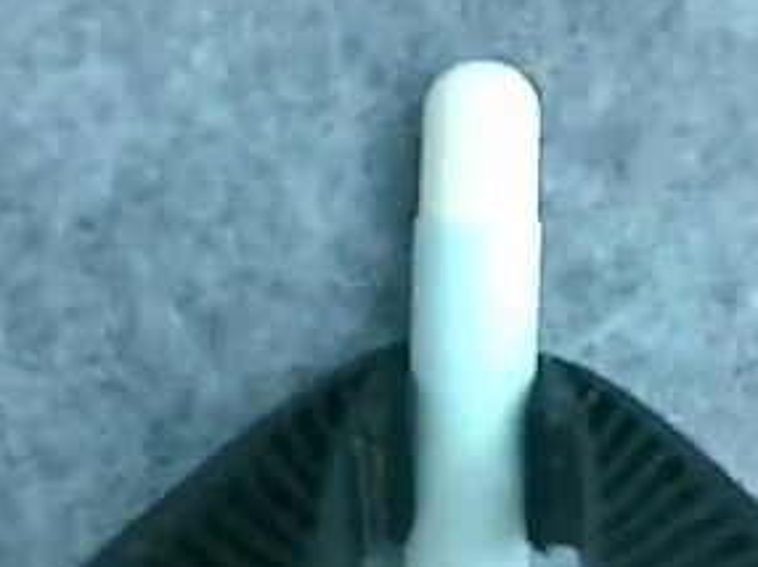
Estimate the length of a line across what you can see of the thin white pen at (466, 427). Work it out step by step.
Real size ≈ 1.0 cm
Edge pixels: (413, 426), (522, 430)
Apparent size = √((522 - 413)² + (430 - 426)²) = 109 px
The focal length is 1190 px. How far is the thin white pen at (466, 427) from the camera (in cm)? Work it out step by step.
Depth = focal length × real size / apparent size = 1190 × 1.0 / 109 = 10.9 cm
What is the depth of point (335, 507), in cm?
9.9
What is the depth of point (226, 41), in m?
0.12
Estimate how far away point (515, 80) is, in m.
0.12
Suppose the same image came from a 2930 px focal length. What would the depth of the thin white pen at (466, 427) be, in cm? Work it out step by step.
Depth = focal length × real size / apparent size = 2930 × 1.0 / 109 = 26.9 cm
